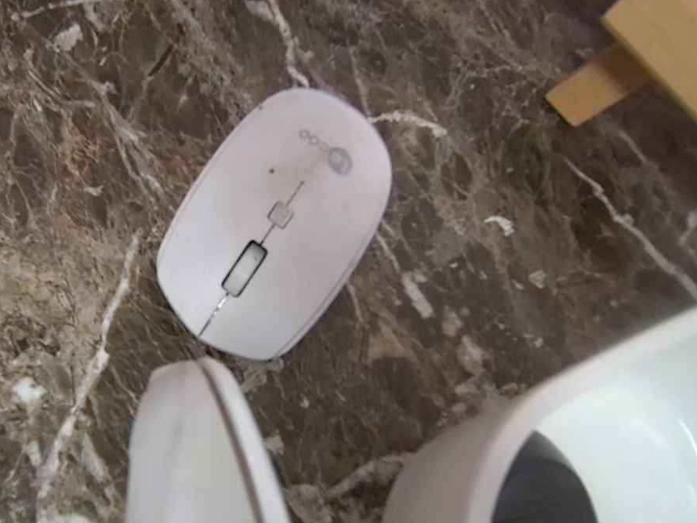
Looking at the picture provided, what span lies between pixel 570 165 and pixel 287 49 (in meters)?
0.134

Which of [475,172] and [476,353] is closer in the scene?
[476,353]

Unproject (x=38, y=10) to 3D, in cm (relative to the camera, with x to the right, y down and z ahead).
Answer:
(-11.9, -9.1, 19.1)

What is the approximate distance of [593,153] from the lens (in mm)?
280

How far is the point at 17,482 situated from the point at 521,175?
230 mm

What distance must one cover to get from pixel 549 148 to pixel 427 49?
0.067 m

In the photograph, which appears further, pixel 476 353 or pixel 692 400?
pixel 692 400

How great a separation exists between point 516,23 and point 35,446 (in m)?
0.272

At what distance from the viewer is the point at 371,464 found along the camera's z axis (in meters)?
0.188

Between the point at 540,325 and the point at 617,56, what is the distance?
0.107 metres

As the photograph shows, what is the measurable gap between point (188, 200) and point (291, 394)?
2.86 inches

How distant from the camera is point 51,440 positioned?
145 millimetres

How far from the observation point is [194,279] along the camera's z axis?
0.164 meters

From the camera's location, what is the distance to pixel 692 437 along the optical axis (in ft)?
0.794

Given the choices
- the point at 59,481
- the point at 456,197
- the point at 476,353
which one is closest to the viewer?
the point at 59,481

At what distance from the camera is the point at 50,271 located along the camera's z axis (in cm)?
16.2

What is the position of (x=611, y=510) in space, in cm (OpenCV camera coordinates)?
(9.3, 8.7, 21.6)

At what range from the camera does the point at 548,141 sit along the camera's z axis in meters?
0.273

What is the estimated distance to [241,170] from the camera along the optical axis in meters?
0.174

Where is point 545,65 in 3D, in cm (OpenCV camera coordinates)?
(8.4, -8.2, 28.8)

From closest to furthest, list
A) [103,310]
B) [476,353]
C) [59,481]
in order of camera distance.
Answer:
[59,481] < [103,310] < [476,353]

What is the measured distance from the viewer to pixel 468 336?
0.223 meters
